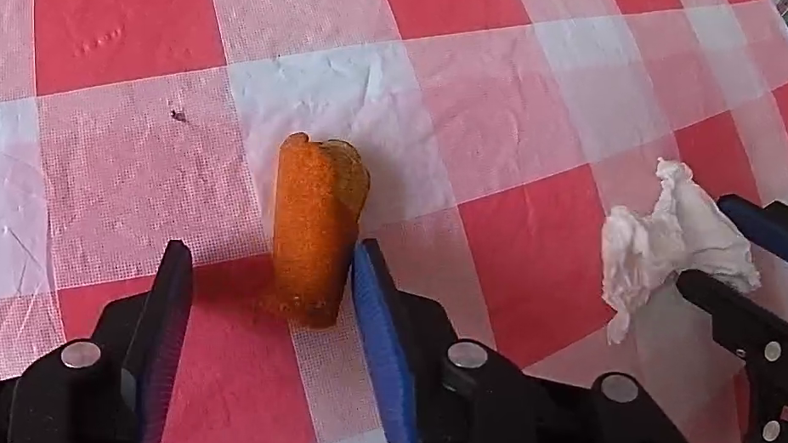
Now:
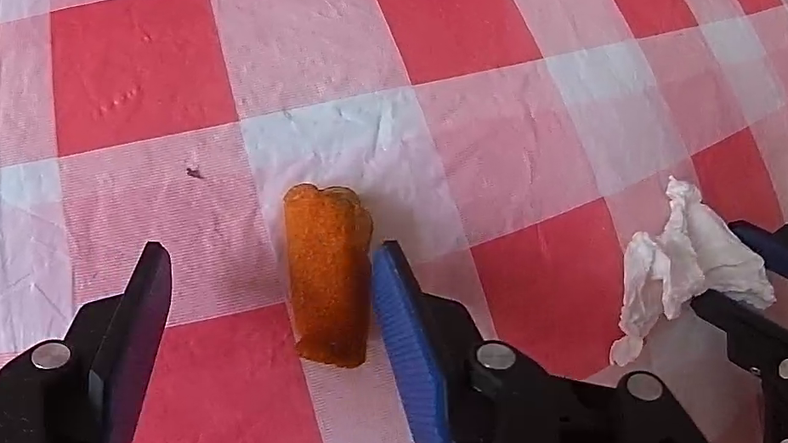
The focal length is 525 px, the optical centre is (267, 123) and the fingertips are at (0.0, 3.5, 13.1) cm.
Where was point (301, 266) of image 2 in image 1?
[287, 217]
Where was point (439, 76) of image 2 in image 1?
[429, 32]
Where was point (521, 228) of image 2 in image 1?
[508, 188]
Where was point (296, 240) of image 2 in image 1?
[282, 190]
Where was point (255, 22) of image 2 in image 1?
out of view
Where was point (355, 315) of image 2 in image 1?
[342, 272]
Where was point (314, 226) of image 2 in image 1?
[299, 176]
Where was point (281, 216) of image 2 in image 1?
[271, 166]
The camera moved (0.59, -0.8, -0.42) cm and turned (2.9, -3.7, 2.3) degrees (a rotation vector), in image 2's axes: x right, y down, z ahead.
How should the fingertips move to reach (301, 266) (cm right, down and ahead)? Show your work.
Same point in image 1: (287, 217)
Lens distortion: small
With the camera's turn undone = (287, 217) rotated by (-2.9, 3.7, -2.3) degrees = (326, 244)
Shift in x = 326 - 301 = 25 px
Pixels from centre = 326 - 267 = 59 px
Depth = (focal length * move right - pixels from centre * move ahead) / shift = (525 * 0.59 - 59 * (-0.42)) / 25 = (309.75 - (-24.78)) / 25 = 334.53 / 25 = 13.4 cm
Right of the camera: about 0.9 cm
Down from the camera: about 3.8 cm
From the fingertips = (right, down, depth) - fingertips = (0.9, 3.8, 13.4) - (0.0, 3.5, 13.1) = (0.9, 0.3, 0.3) cm
Between the fingers? yes
